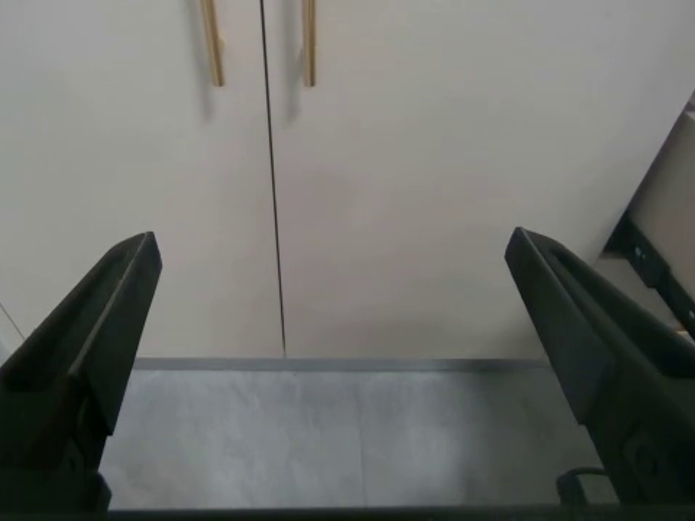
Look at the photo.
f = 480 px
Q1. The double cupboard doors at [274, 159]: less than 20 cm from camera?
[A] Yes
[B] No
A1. B

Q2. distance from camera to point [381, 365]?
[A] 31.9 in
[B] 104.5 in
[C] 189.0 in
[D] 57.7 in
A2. A

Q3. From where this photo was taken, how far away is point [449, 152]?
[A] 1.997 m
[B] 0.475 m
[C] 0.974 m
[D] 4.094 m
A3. B

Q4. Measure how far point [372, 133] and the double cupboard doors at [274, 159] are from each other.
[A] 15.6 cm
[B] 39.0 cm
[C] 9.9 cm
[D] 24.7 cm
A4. C

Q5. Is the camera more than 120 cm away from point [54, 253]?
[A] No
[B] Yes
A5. A

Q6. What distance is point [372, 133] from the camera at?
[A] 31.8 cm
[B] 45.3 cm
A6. B

